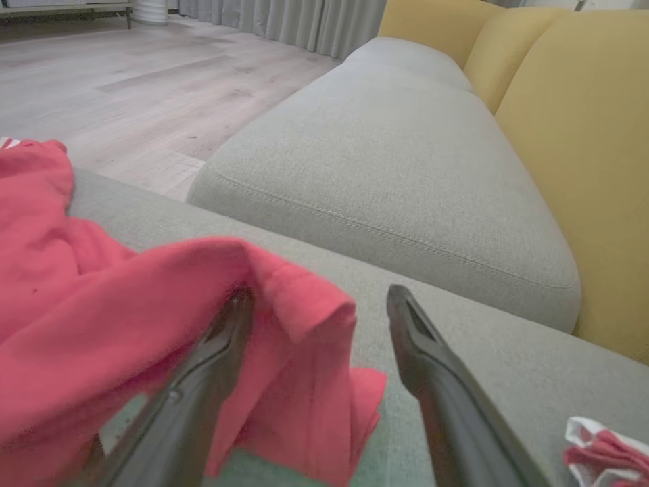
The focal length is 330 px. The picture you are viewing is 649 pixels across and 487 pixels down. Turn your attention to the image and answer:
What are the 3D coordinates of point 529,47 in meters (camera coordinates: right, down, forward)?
(0.707, -0.677, 1.192)

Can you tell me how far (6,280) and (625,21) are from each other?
1.03m

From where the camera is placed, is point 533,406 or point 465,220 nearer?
point 533,406

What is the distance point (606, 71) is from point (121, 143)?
129.8 centimetres

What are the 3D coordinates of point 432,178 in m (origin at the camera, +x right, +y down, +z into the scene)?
(0.155, -0.092, 0.491)

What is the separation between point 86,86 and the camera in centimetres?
143.1

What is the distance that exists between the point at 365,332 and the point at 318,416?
0.303ft

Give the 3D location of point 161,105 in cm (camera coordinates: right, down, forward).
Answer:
(-69.5, -58.7, 144.3)

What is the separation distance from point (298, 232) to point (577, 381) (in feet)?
1.00

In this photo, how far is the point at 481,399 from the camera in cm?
6.6

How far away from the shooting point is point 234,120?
1491 millimetres

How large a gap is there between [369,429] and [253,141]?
1.442ft

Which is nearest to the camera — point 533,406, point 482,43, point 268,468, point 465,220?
point 268,468

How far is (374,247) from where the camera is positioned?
1.345ft

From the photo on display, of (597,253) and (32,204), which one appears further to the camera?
(597,253)

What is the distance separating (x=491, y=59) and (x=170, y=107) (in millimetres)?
1393

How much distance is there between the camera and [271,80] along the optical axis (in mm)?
2126

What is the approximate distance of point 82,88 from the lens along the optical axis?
4.625ft

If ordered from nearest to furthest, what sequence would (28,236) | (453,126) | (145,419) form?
(145,419), (28,236), (453,126)

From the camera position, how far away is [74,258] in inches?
7.19

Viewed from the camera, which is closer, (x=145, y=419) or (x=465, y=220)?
(x=145, y=419)

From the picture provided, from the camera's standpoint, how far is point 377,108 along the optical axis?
2.285 feet

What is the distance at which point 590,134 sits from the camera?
60.3 centimetres
